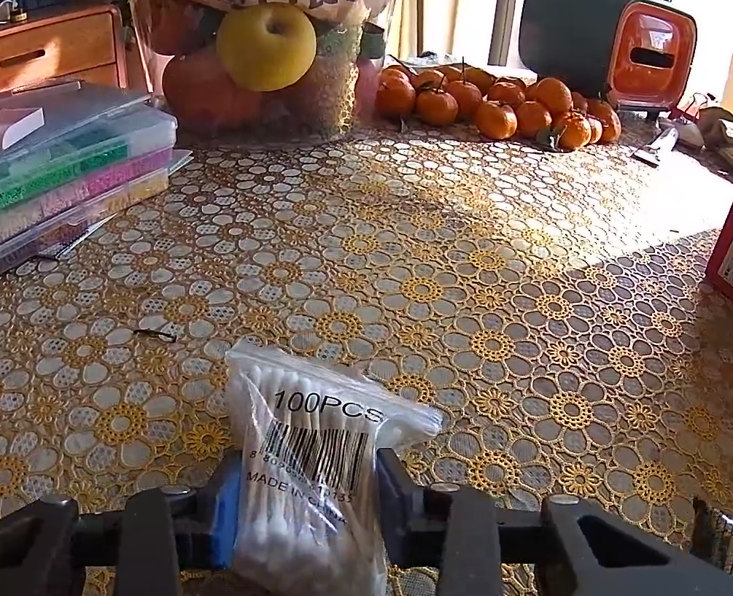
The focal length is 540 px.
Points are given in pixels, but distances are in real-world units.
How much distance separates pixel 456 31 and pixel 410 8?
161 mm

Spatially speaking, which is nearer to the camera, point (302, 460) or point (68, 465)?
point (302, 460)

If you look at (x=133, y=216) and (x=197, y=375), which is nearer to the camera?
(x=197, y=375)

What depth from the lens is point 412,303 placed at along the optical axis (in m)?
0.248

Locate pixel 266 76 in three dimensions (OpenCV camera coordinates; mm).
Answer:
(-64, -149, 342)

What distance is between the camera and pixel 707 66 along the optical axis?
218.2 centimetres

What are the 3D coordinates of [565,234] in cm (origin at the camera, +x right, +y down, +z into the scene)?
(12.1, -3.9, 31.6)

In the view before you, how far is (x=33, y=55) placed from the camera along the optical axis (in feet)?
3.541

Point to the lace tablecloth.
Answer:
(496,298)

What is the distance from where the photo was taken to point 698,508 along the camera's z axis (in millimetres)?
166

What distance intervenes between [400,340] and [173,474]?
10.7cm

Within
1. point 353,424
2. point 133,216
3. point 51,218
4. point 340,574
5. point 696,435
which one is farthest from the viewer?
point 133,216

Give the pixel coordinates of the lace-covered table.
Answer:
(460,283)

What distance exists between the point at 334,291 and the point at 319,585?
0.487ft

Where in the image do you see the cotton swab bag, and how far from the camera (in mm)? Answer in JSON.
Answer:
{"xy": [314, 475], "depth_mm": 135}

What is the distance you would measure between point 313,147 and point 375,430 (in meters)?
0.278

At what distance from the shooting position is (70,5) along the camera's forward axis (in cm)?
117.1

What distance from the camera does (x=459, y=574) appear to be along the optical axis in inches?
2.73

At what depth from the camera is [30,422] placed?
172mm

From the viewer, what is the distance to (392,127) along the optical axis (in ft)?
1.412
